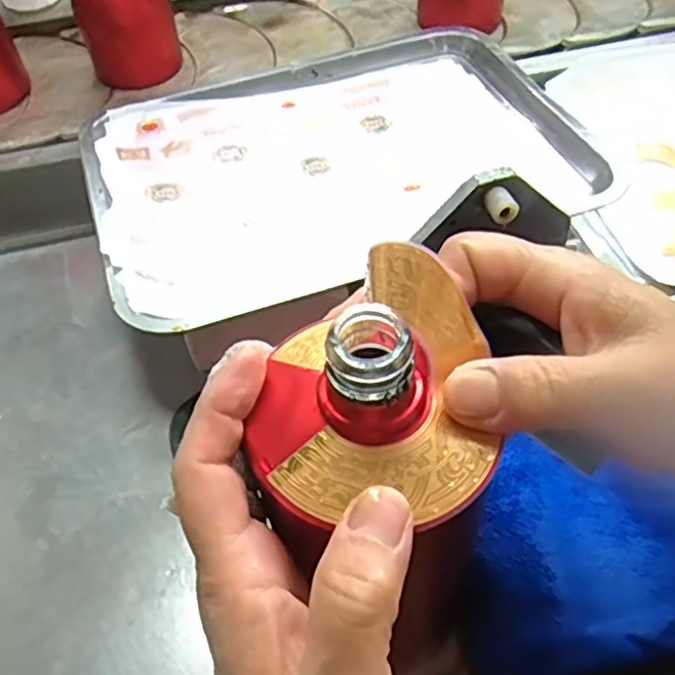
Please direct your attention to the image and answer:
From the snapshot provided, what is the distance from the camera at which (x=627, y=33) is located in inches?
25.10

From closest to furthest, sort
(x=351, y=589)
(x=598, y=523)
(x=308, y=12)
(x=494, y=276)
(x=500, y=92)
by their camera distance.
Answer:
(x=351, y=589) < (x=494, y=276) < (x=598, y=523) < (x=500, y=92) < (x=308, y=12)

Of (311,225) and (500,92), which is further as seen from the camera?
(500,92)

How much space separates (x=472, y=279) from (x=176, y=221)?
29.7cm

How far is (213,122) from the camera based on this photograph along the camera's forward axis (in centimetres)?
54.2

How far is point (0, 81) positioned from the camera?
23.99 inches

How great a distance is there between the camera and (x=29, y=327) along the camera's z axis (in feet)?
1.609

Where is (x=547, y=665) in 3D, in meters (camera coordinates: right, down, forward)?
(0.089, 0.139, 0.287)

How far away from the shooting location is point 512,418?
0.201m

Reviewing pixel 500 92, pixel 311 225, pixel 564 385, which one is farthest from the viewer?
pixel 500 92

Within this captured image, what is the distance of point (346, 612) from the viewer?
168 millimetres

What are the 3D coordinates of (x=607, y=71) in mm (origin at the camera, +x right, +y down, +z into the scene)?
(234, -230, 585)

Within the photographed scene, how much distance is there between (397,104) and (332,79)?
0.215 ft

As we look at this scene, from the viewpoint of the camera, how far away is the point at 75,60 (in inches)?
25.69

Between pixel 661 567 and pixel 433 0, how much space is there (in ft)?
1.837

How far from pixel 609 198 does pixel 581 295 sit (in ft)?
0.856

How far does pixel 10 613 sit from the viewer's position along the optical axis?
1.173 feet

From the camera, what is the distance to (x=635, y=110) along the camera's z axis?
559mm

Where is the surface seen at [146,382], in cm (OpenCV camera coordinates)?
(-12.6, 2.9, 44.6)

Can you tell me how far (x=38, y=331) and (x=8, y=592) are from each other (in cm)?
19.0

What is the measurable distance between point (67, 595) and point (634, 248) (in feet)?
1.429

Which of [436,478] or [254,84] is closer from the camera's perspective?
[436,478]

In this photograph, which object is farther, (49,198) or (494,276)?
(49,198)
